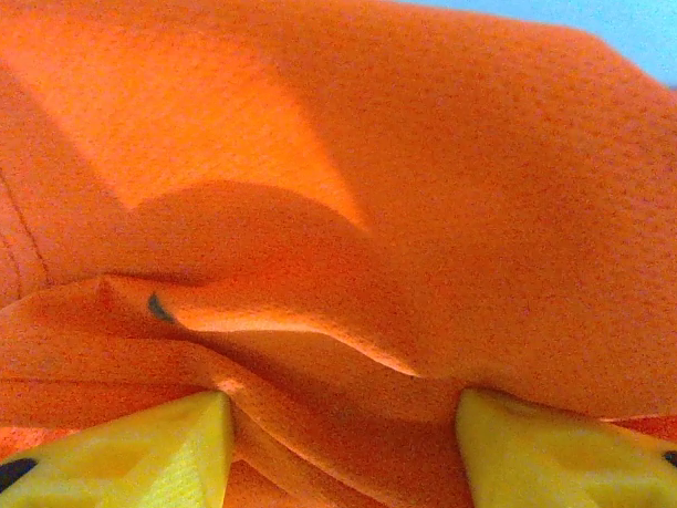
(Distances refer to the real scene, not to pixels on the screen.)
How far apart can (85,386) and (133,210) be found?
0.120 feet

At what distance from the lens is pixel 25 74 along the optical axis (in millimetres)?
66

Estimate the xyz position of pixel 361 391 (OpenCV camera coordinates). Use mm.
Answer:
(5, 27, 87)

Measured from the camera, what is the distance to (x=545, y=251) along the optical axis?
6.7 cm

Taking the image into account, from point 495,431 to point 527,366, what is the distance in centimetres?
1.3

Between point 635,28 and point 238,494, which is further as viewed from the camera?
point 238,494

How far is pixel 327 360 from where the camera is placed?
85 millimetres

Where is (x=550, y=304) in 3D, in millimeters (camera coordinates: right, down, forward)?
(34, 8, 69)

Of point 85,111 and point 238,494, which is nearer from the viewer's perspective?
point 85,111

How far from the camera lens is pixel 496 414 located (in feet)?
0.254

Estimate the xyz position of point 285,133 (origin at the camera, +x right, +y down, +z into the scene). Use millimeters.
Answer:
(-8, -19, 68)

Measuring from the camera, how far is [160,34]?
0.202 feet

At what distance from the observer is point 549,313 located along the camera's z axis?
0.069m

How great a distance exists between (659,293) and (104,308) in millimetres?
92

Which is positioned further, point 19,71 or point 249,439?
point 249,439

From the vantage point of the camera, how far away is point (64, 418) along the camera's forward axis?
0.083 metres

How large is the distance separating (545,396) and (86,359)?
0.271ft

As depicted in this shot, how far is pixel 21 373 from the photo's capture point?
8.3cm

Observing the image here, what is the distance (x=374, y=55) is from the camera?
0.061m

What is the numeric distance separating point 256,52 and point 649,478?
3.16 inches

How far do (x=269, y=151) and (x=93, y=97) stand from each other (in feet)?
0.093
